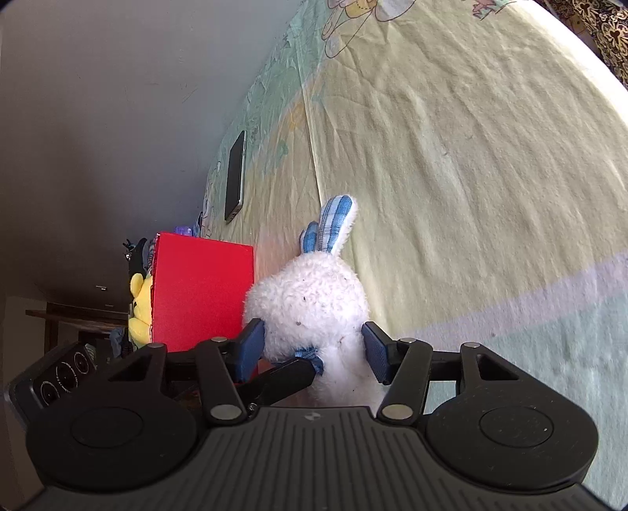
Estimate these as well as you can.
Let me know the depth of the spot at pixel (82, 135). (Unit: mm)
559 millimetres.
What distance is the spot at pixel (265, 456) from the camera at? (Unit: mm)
44 millimetres.
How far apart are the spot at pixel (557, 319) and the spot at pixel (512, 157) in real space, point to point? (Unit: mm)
79 millimetres.
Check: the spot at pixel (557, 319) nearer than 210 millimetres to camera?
Yes.
